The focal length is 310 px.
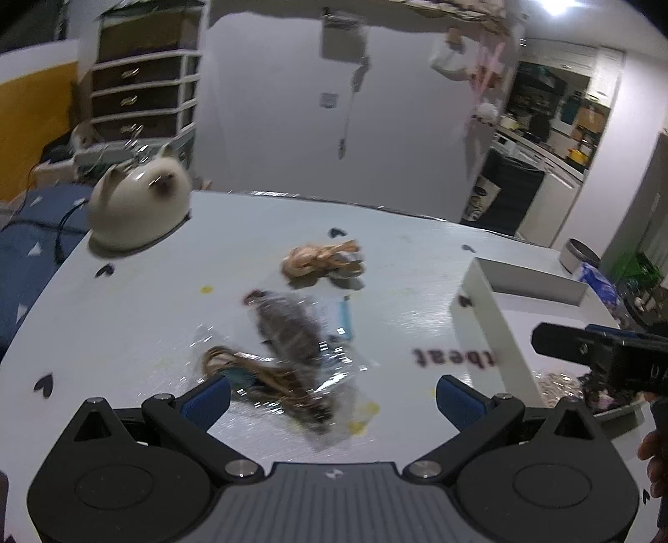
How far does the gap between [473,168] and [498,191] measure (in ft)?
0.708

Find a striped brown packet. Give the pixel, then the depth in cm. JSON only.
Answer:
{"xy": [267, 378], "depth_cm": 26.2}

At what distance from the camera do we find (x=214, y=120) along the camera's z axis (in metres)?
0.928

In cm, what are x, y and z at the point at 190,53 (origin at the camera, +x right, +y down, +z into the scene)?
(-42.6, -74.5, 63.2)

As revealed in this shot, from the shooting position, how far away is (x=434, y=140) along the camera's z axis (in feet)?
3.377

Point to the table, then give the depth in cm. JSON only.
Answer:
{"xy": [400, 267], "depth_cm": 45.5}

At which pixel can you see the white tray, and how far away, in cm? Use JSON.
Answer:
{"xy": [479, 301], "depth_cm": 39.6}

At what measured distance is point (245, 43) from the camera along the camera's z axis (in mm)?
740

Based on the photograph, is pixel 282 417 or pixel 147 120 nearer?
pixel 282 417

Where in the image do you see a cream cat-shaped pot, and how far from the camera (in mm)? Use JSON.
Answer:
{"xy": [137, 209], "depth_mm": 343}

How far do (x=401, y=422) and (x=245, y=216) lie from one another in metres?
0.388

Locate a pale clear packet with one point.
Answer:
(555, 382)

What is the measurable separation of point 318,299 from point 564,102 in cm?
320.3

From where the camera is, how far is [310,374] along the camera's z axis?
26.6cm

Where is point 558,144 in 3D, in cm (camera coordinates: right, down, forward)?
(207.5, -145.6, 202.7)

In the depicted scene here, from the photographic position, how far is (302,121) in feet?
3.180

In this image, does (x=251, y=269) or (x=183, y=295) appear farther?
(x=251, y=269)

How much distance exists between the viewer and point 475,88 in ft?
2.818

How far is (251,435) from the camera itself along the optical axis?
238mm

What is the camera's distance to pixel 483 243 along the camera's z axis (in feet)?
1.902

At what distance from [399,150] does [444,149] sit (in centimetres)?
18.3

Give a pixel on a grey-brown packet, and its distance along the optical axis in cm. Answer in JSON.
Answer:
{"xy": [288, 325], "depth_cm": 29.7}

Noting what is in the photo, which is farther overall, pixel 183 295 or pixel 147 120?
pixel 147 120
